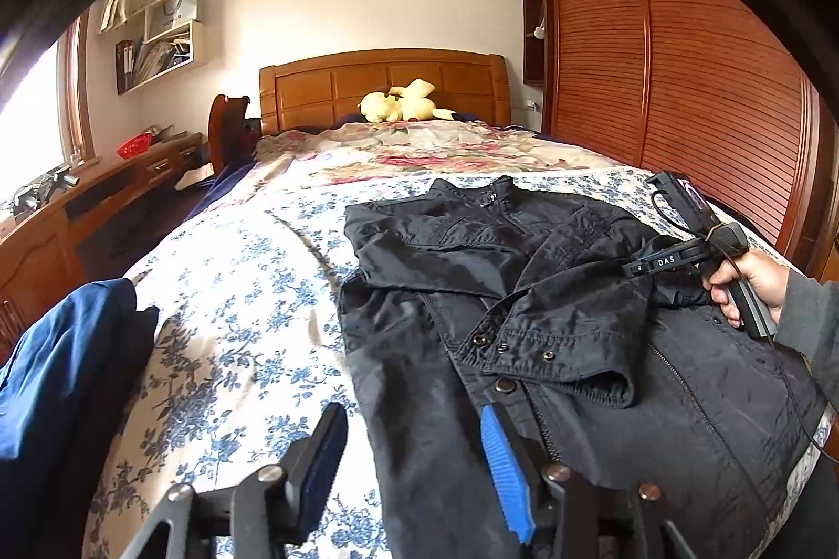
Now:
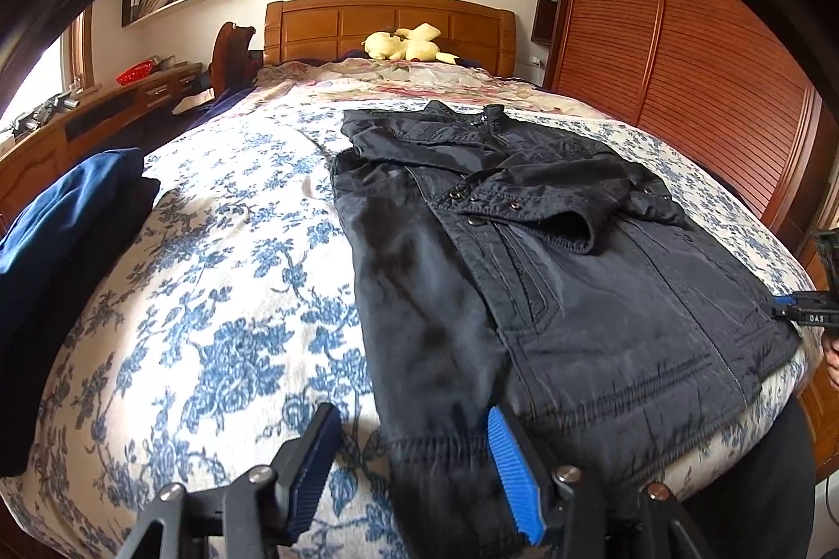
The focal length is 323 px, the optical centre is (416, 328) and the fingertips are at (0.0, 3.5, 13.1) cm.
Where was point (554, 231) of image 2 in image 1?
[589, 383]
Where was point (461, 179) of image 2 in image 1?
[483, 308]
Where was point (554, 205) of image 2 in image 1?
[592, 357]
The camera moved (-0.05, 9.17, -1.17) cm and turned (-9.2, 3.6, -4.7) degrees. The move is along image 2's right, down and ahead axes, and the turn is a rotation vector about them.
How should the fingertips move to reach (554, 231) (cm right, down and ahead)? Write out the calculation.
In image 1: (589, 383)
Lens distortion: too large to triangulate
Depth ≈ 23.2 cm
Right of the camera ≈ 10.9 cm
Down from the camera ≈ -7.7 cm
Offset = (right, down, depth) - fingertips = (10.9, -7.7, 23.2) - (0.0, 3.5, 13.1) = (10.9, -11.2, 10.1) cm
Would the fingertips close on that exact spot? no
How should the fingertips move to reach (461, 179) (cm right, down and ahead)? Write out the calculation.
In image 1: (483, 308)
Lens distortion: too large to triangulate
Depth ≈ 31.0 cm
Right of the camera ≈ 4.7 cm
Down from the camera ≈ -15.6 cm
Offset = (right, down, depth) - fingertips = (4.7, -15.6, 31.0) - (0.0, 3.5, 13.1) = (4.7, -19.1, 17.9) cm
Would the fingertips close on that exact spot? no
